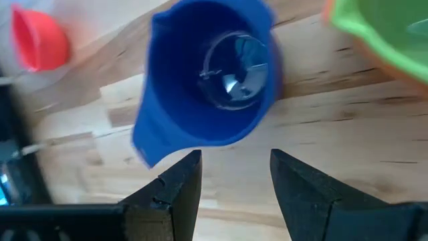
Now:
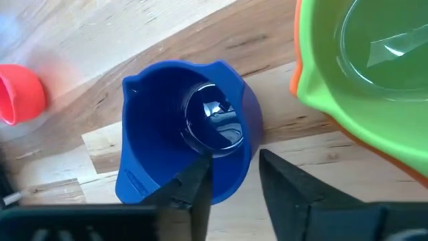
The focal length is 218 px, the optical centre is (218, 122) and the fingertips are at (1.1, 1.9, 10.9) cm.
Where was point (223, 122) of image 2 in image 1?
[244, 73]
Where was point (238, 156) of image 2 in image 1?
[253, 109]
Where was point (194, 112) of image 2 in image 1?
[215, 62]
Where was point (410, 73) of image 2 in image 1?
out of view
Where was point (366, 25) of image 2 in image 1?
out of view
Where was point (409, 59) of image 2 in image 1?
out of view
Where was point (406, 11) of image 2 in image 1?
out of view
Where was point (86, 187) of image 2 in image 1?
[100, 140]
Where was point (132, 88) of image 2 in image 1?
[159, 24]
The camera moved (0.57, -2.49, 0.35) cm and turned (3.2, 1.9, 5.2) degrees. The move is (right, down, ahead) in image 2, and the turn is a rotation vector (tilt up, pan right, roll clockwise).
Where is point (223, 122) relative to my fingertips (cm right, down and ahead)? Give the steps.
Same point in image 1: (244, 73)
Lens distortion: small
With the camera's turn undone = (244, 73) rotated by (-3.2, -1.9, -5.2) degrees = (233, 84)
Disparity in y = 84 - 122 = -38 px
Pixels from centre = 84 - 122 = -38 px
Depth = (focal length * move down - pixels from centre * move ahead) / disparity = (218 * (-2.49) - (-38) * 0.35) / (-38) = (-542.82 - (-13.3)) / (-38) = -529.52 / (-38) = 13.9 cm
Right of the camera = (x - centre x) * depth / focal length = (223 - 218) * 13.9 / 218 = 0.3 cm
Down from the camera = (y - centre y) * depth / focal length = (122 - 122) * 13.9 / 218 = 0.0 cm
From the fingertips = (right, down, depth) - fingertips = (0.3, 0.0, 13.9) - (1.1, 1.9, 10.9) = (-0.8, -1.9, 3.0) cm
Would closing now pinch that exact spot? no
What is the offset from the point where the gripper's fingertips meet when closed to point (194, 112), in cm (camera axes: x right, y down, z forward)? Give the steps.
Same point in image 1: (215, 62)
Lens distortion: small
With the camera's turn undone = (215, 62) rotated by (-3.2, -1.9, -5.2) degrees = (203, 76)
Disparity in y = 76 - 112 = -36 px
Pixels from centre = 76 - 122 = -46 px
Depth = (focal length * move down - pixels from centre * move ahead) / disparity = (218 * (-2.49) - (-46) * 0.35) / (-36) = (-542.82 - (-16.1)) / (-36) = -526.72 / (-36) = 14.6 cm
Right of the camera = (x - centre x) * depth / focal length = (194 - 218) * 14.6 / 218 = -1.6 cm
Down from the camera = (y - centre y) * depth / focal length = (112 - 122) * 14.6 / 218 = -0.7 cm
From the fingertips = (right, down, depth) - fingertips = (-1.6, -0.7, 14.6) - (1.1, 1.9, 10.9) = (-2.7, -2.6, 3.7) cm
Would closing now pinch that exact spot? no
